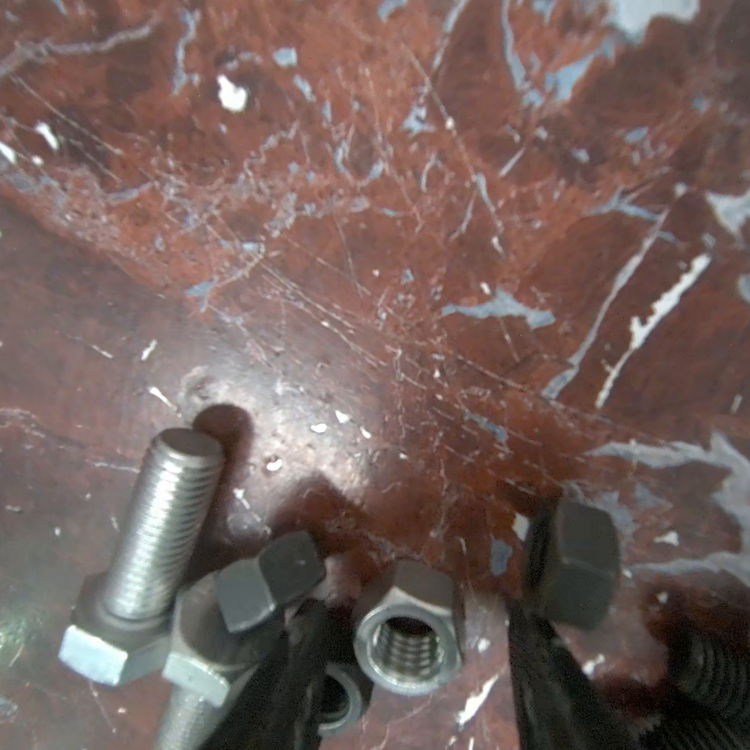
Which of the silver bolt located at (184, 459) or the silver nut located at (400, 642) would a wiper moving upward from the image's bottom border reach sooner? the silver nut
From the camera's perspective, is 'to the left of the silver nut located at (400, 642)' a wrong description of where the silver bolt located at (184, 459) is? no
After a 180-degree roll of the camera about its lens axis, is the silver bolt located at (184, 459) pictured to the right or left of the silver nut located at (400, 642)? right
